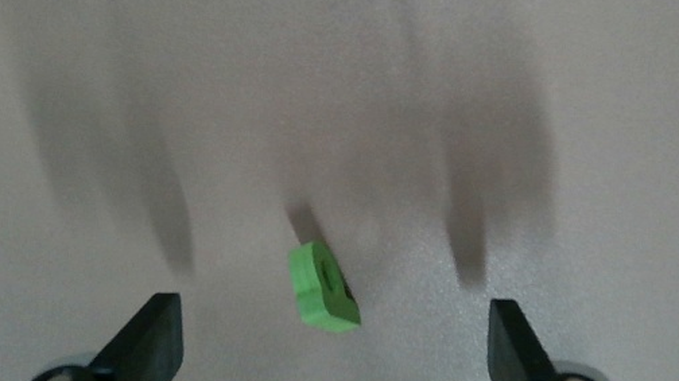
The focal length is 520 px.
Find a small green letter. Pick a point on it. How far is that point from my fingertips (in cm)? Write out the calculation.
Where the fingertips would meet: at (336, 322), depth ≈ 16.4 cm
Small green letter: at (322, 286), depth ≈ 14.7 cm
Ahead = object depth - fingertip depth = 14.7 - 16.4 = -1.7 cm
Right of the fingertips ≈ -0.3 cm
Down from the fingertips ≈ -1.7 cm
Distance = √(ahead² + right² + down²) = √((-1.7)² + (-0.3)² + (-1.7)²) = 2.4 cm
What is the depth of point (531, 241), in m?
0.163
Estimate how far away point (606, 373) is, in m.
0.170
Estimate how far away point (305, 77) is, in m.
0.158
